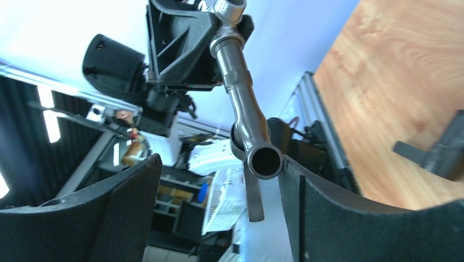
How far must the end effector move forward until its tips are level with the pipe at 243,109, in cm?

Roughly 2.5 centimeters

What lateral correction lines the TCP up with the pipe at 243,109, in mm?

15 millimeters to the right

